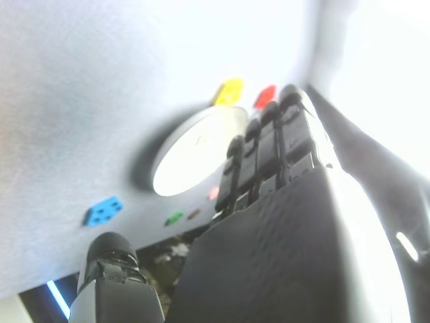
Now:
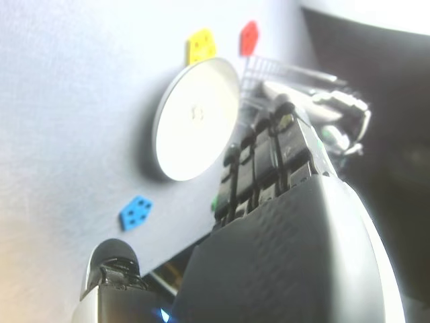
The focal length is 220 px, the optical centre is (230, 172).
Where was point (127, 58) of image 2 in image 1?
[173, 82]
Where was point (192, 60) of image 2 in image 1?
[218, 101]
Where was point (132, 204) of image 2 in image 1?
[105, 203]
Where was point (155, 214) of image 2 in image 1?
[119, 217]
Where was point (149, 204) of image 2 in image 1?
[120, 207]
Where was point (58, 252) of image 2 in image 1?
[15, 231]
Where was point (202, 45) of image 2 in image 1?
[232, 91]
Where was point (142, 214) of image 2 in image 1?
[109, 215]
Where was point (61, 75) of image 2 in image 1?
[115, 78]
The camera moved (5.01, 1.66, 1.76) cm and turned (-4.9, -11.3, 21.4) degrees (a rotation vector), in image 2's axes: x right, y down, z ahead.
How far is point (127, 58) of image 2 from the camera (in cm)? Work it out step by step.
Same point in image 1: (173, 82)
Lens distortion: small
Corrected for the turn = (173, 82) rotated by (4.9, 11.3, -21.4) degrees = (184, 83)
Disparity in x = 184 − 127 = 57 px
Pixels from centre = 184 − 230 = -46 px
Depth = (focal length × move right − pixels from centre × move ahead) / disparity = (220 × 5.01 − (-46) × 1.76) / 57 = (1102.2 − (-80.96)) / 57 = 1183.16 / 57 = 20.8 cm
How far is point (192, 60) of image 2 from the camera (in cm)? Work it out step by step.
Same point in image 1: (218, 101)
Lens distortion: small
Corrected for the turn = (218, 101) rotated by (4.9, 11.3, -21.4) degrees = (231, 82)
Disparity in x = 231 − 192 = 39 px
Pixels from centre = 231 − 230 = 1 px
Depth = (focal length × move right − pixels from centre × move ahead) / disparity = (220 × 5.01 − 1 × 1.76) / 39 = (1102.2 − 1.76) / 39 = 1100.44 / 39 = 28.2 cm
